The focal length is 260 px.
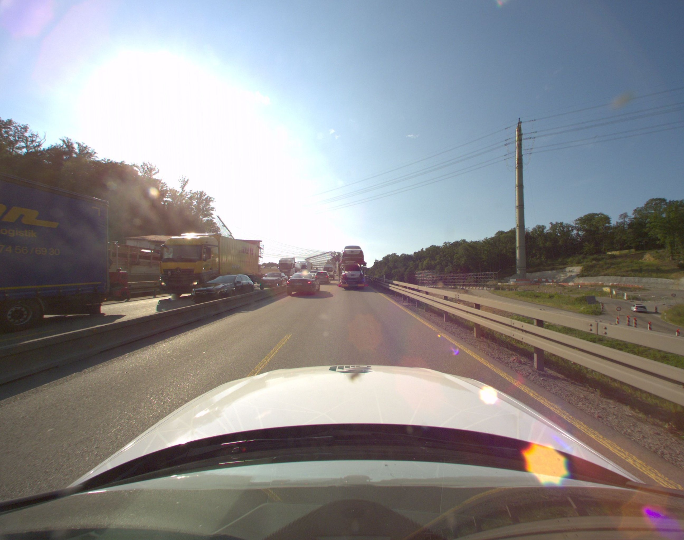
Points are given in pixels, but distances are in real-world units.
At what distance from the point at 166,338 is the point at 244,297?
605cm

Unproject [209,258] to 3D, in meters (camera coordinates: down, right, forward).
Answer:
(-0.58, -8.24, 15.34)

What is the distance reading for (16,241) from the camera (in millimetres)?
6663

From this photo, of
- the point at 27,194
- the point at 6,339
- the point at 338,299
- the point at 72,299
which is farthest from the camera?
the point at 338,299

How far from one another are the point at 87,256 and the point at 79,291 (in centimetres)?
115

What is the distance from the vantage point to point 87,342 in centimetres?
475

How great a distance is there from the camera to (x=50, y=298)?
26.2ft

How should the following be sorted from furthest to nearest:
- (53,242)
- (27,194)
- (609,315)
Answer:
(609,315) > (53,242) > (27,194)

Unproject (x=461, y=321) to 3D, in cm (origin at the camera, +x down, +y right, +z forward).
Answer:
(177, 389, 868)

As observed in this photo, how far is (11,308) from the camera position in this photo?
6.55m

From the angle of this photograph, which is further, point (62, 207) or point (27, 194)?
point (62, 207)

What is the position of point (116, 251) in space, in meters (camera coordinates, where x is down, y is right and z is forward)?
(-0.70, -9.40, 10.46)

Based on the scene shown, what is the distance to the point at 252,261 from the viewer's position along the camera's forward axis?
899 inches

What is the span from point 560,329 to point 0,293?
162 ft

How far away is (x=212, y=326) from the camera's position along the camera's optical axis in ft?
23.7

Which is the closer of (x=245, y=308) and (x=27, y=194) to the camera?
(x=27, y=194)

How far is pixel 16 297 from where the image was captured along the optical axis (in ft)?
21.9

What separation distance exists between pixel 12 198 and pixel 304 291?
11697 mm

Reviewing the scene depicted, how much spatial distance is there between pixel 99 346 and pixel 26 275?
4499 millimetres

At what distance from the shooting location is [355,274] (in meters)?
20.9

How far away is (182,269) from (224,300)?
21.7 feet

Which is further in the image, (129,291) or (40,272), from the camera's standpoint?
(129,291)

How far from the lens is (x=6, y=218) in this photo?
6452 mm
